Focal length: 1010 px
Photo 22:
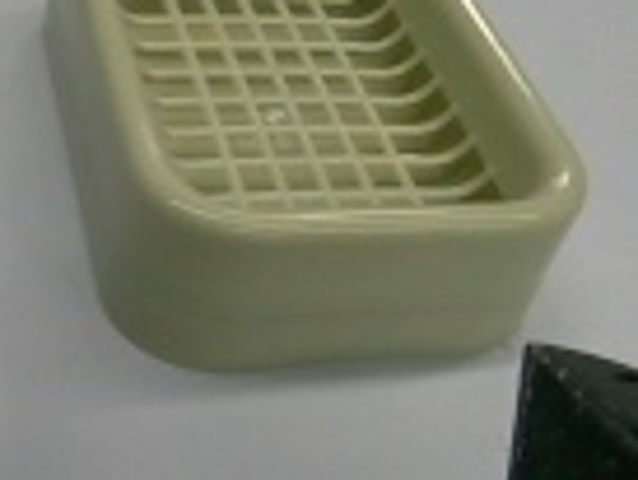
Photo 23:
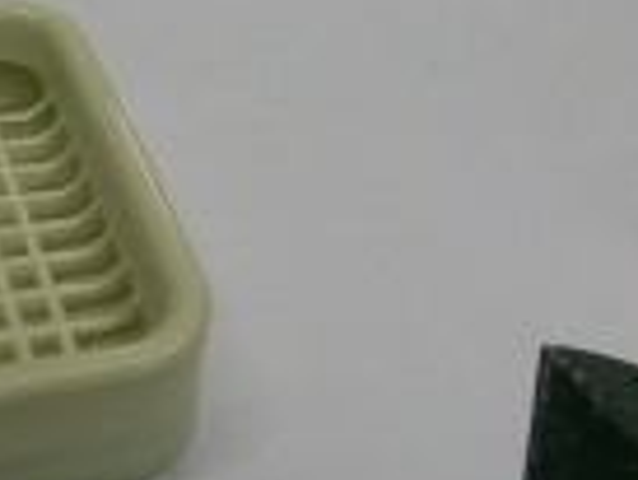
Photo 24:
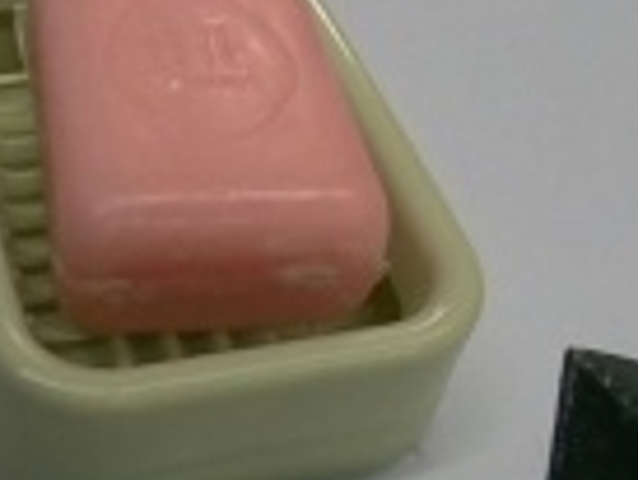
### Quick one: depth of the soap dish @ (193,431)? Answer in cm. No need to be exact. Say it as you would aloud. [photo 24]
fifteen centimetres

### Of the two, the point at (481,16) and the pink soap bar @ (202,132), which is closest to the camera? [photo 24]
the pink soap bar @ (202,132)

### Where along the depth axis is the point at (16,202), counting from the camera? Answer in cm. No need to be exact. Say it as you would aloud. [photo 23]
twenty-one centimetres

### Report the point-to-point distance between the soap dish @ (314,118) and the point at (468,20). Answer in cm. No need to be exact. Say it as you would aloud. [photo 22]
four centimetres

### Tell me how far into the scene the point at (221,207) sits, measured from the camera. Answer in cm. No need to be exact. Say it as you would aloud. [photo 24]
sixteen centimetres

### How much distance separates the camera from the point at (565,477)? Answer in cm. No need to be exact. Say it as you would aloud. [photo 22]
ten centimetres

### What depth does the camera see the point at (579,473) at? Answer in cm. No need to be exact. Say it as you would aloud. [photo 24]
ten centimetres

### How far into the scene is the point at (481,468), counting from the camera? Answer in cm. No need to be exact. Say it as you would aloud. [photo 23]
twenty-one centimetres

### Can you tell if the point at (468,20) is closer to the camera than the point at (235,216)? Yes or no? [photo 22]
no

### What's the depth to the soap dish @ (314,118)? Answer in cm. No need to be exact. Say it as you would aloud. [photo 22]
twenty-two centimetres

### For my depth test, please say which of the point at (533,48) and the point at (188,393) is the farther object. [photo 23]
the point at (533,48)

